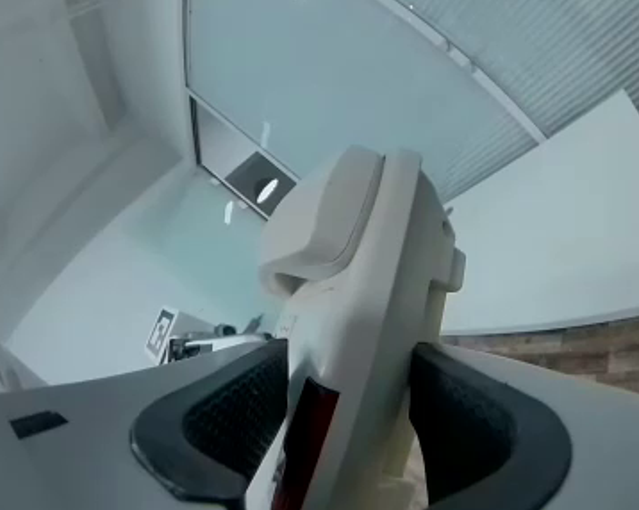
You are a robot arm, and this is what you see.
Q: Quick one: depth of the spot at pixel 382,65, in cm?
A: 71.2 cm.
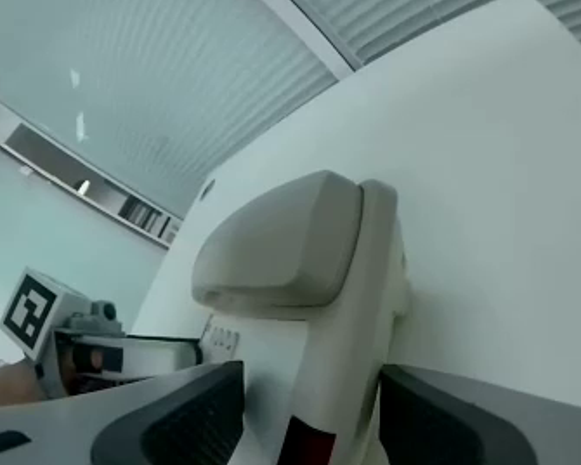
Q: Quick one: depth of the spot at pixel 446,294, in cm?
A: 12.8 cm.
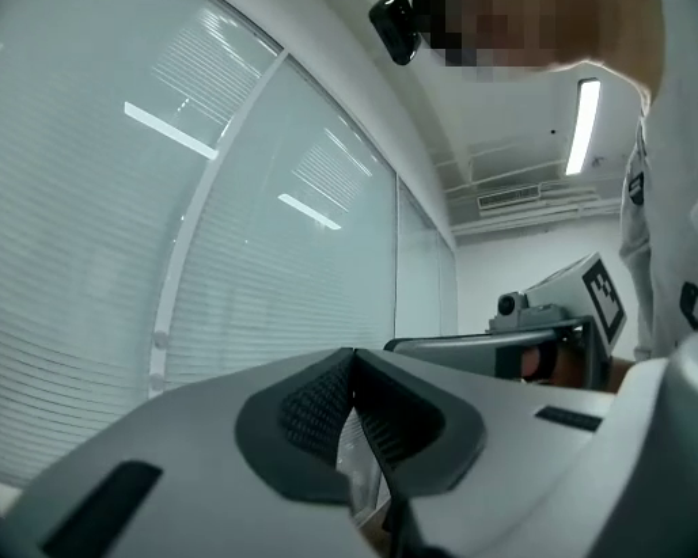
Q: Quick one: depth of the spot at pixel 236,360, in cm?
A: 49.0 cm.
